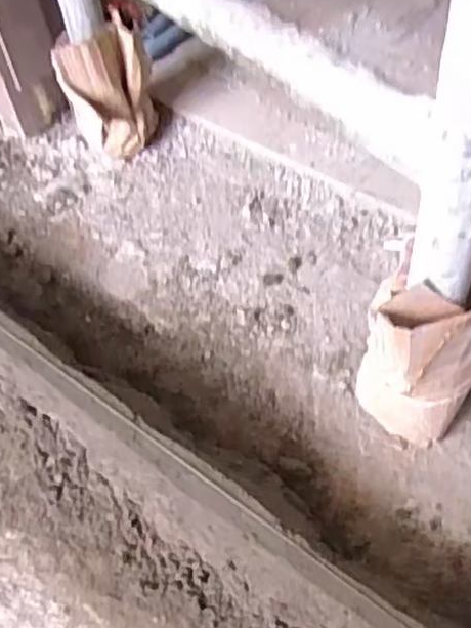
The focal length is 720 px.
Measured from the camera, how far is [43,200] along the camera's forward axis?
990 mm

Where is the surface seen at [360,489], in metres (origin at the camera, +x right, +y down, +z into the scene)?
(0.122, 0.169, 0.692)

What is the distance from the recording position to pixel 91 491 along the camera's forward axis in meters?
0.70

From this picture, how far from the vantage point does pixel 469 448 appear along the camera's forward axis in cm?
70.1

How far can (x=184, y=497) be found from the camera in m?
0.64

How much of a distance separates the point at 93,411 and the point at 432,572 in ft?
1.14

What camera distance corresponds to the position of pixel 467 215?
48.9 cm

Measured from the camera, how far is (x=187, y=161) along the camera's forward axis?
3.340 ft

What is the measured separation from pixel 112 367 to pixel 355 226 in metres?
0.35

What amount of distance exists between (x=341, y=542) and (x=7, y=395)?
14.60 inches

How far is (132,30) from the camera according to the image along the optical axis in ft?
3.00

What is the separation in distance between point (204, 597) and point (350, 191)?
52.9 cm

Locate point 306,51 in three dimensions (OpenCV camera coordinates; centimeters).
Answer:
(5.5, -20.4, 55.2)

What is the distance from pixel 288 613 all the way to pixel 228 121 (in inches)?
26.95

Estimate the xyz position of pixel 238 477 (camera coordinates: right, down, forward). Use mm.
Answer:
(3, 150, 656)

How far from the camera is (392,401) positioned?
671 millimetres

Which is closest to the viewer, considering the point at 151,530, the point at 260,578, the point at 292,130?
the point at 260,578

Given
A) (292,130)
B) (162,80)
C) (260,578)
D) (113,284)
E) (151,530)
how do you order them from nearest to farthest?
1. (260,578)
2. (151,530)
3. (113,284)
4. (292,130)
5. (162,80)

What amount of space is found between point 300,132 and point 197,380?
0.40 metres

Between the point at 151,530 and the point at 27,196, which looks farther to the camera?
the point at 27,196

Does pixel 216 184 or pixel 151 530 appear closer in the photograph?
pixel 151 530

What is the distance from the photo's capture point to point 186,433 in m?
0.71

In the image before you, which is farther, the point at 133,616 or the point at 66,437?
the point at 66,437
